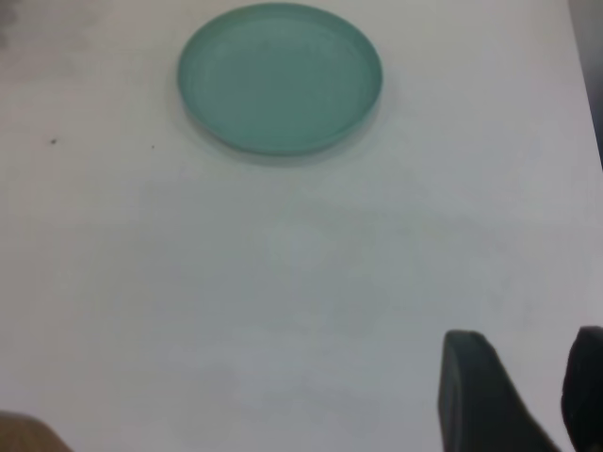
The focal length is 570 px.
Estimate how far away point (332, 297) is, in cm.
47.3
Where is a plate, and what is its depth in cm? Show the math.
Position in the image: (279, 79)
Opposite edges: (178, 79), (382, 79)
Size in pixels = 382 - 178 = 204 px
Real size ≈ 20.2 cm
Depth = focal length · real size / size in pixels = 570 · 20.2 / 204 = 56.4 cm
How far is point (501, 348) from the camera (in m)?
0.454
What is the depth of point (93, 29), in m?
0.620
